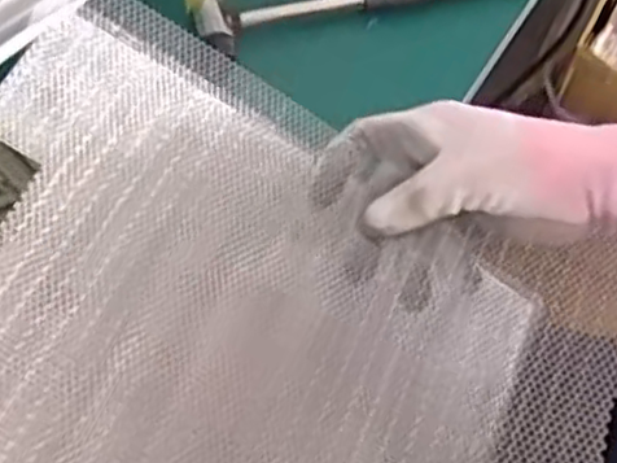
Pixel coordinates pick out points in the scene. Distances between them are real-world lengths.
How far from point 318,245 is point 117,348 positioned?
0.375ft

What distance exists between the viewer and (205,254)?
1.535 feet

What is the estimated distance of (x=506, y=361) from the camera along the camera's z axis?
0.460m

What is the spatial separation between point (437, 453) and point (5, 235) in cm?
23.9

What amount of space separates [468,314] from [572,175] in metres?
0.089

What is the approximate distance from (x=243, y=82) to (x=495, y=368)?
195mm

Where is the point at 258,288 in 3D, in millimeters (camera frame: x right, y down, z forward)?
(-26, 29, 468)

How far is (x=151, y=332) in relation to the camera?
1.495 ft

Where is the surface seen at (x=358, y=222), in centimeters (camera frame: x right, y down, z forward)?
(2.6, -0.5, 46.7)

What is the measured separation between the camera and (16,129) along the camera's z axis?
45.5cm

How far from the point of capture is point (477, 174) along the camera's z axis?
448 millimetres

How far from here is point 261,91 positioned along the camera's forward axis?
0.449 meters

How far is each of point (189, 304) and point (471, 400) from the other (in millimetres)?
150

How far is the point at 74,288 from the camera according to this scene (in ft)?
1.469

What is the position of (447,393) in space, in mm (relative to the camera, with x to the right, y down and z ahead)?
(70, 81, 461)

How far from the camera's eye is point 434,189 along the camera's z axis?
0.447 meters

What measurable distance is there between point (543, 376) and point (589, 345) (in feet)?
0.091

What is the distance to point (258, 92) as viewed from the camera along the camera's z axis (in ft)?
1.477
